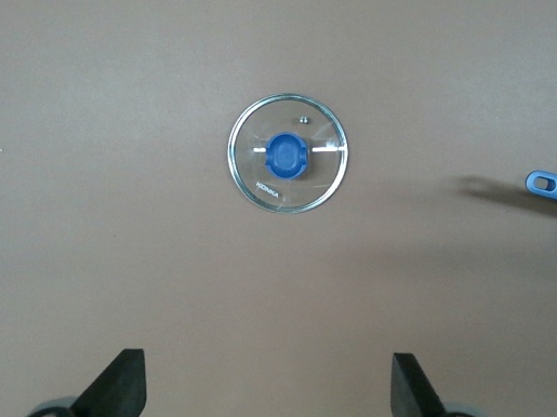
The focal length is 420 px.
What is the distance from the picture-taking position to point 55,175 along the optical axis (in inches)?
25.13

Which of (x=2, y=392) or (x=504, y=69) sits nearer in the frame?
(x=504, y=69)

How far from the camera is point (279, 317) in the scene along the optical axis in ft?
2.141

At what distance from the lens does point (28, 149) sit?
24.98 inches

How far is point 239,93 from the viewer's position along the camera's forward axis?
1.989 ft

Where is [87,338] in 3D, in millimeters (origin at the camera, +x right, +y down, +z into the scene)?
(-306, 209, 675)

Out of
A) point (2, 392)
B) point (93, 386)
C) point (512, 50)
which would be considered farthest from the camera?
point (2, 392)

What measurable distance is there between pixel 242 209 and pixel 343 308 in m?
0.219

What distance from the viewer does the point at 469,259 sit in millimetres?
623

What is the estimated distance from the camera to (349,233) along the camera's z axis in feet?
2.060

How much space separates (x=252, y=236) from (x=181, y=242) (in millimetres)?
110

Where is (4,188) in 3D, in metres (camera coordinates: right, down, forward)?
(-0.412, -0.030, 0.645)

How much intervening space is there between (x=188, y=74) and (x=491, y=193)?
47.5cm

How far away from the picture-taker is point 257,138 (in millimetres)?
613

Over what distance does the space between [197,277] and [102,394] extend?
1.771 ft

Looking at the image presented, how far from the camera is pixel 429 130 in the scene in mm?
599

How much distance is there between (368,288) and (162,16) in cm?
49.6

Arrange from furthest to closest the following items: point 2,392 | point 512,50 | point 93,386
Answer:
point 2,392 → point 512,50 → point 93,386

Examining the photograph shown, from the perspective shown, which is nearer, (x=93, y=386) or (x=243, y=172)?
(x=93, y=386)

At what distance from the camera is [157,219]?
2.101 ft

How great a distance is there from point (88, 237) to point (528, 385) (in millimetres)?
732

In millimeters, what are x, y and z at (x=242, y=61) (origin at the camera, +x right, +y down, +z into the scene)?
(-50, -209, 600)

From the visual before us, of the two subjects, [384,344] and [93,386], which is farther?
[384,344]
